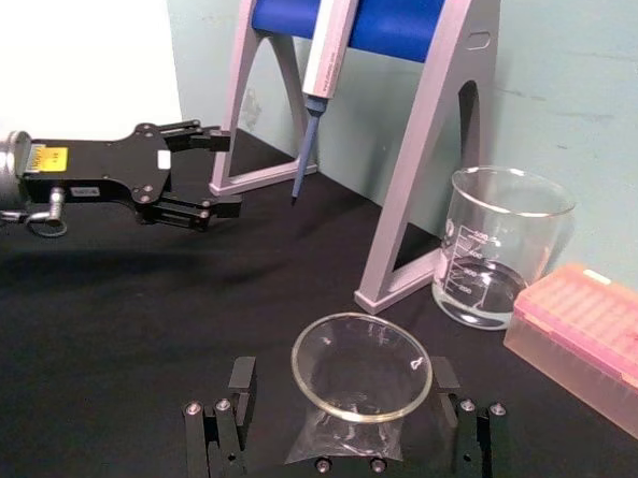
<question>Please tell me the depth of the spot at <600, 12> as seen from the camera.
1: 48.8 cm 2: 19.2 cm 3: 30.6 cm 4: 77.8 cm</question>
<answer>3</answer>
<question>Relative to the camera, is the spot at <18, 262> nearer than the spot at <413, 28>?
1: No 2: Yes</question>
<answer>1</answer>
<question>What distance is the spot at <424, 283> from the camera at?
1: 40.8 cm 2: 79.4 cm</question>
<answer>1</answer>
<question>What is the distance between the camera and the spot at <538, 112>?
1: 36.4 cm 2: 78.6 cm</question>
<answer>1</answer>
